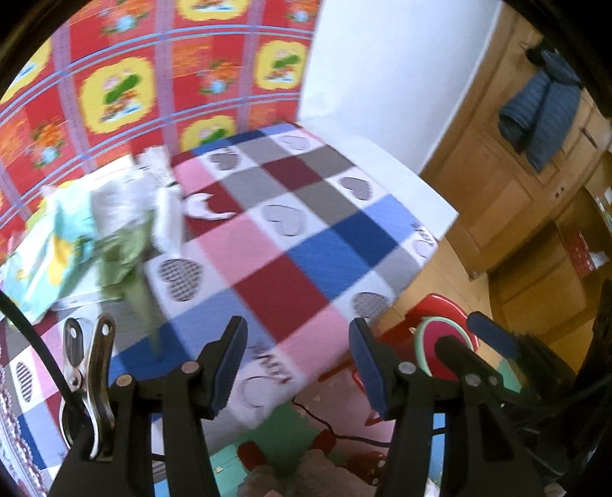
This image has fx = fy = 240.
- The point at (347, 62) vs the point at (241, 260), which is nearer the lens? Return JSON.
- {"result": "point at (241, 260)"}
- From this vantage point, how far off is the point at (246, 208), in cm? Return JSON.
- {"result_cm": 29}
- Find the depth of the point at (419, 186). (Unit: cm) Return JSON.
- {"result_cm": 41}
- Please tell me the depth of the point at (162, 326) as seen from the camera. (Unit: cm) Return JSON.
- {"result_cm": 20}
